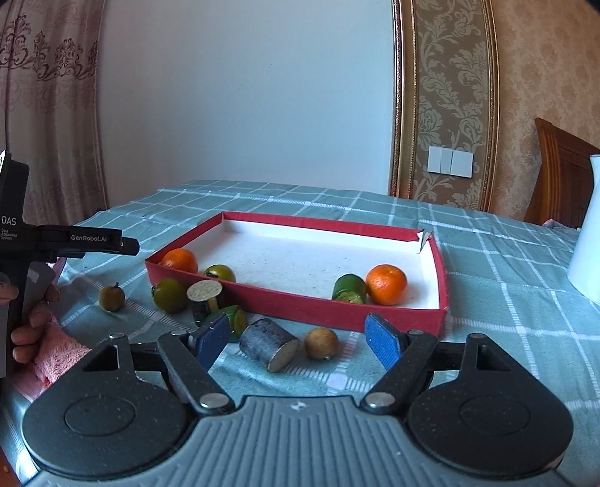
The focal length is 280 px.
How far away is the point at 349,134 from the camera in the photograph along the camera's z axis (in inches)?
35.63

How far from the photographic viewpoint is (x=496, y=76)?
697 millimetres

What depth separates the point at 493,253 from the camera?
399mm

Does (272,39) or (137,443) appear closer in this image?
(137,443)

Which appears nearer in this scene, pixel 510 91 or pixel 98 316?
pixel 98 316

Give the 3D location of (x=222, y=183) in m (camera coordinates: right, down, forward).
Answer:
(-0.239, -0.187, 0.842)

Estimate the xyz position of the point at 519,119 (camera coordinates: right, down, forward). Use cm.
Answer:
(87.1, -50.0, 78.3)

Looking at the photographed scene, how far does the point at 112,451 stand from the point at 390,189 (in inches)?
37.53

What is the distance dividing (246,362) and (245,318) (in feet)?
0.129

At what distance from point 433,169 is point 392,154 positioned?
0.157 metres

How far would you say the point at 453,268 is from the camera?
0.353 meters

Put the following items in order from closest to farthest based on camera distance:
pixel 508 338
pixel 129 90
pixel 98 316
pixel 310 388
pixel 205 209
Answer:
pixel 310 388
pixel 508 338
pixel 98 316
pixel 205 209
pixel 129 90

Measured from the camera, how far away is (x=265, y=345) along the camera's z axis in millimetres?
187

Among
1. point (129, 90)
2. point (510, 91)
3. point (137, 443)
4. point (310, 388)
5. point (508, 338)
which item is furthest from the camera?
point (129, 90)

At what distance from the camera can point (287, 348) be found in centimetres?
18.9

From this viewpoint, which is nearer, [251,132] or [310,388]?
[310,388]

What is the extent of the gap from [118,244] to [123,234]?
0.289 metres

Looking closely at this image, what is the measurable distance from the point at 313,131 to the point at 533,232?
2.472 ft

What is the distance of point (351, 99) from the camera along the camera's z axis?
85.6 centimetres

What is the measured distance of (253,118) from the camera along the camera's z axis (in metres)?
0.941

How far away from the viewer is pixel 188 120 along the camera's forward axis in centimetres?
96.9

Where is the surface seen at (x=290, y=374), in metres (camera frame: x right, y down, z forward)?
(-0.007, 0.099, 0.196)

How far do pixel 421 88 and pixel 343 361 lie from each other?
0.900 m
